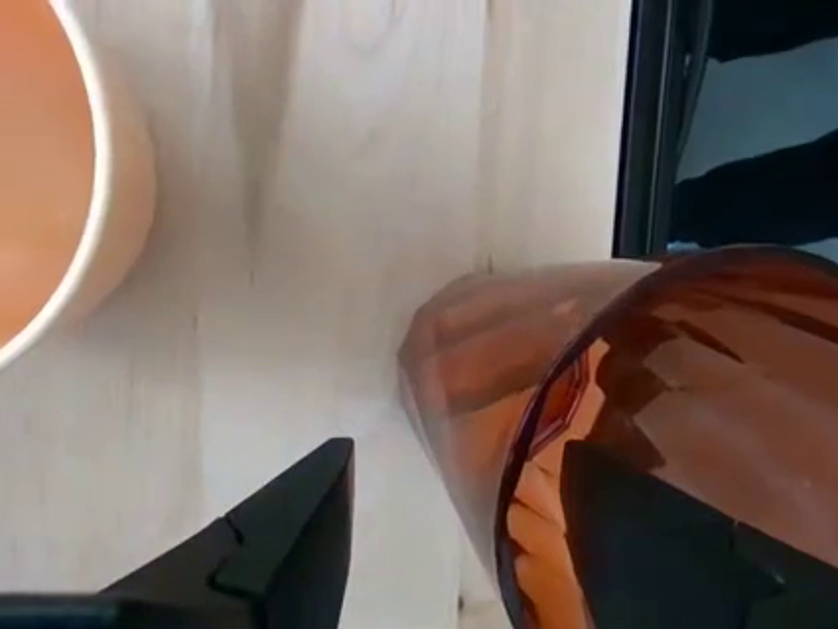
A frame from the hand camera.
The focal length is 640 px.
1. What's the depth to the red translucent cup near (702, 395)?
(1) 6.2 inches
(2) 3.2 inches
(1) 6.2 inches
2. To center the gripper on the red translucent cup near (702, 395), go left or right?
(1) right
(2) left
(1) right
